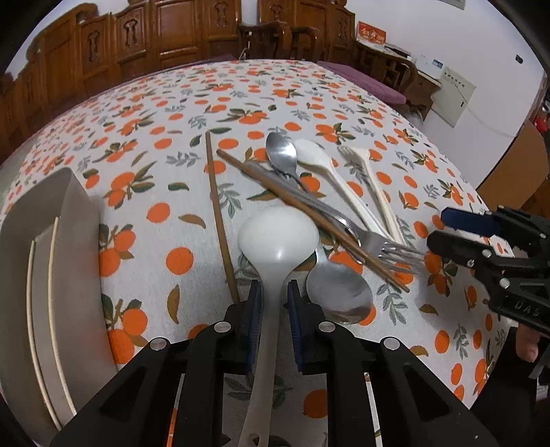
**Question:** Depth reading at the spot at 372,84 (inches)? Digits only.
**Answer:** 30.2

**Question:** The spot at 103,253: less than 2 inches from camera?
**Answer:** No

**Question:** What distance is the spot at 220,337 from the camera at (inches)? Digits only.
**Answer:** 2.9

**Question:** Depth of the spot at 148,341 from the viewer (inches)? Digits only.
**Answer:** 4.1

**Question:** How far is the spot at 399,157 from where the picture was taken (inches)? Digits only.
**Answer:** 9.6

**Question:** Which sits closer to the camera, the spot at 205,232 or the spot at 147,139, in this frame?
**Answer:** spot at 205,232

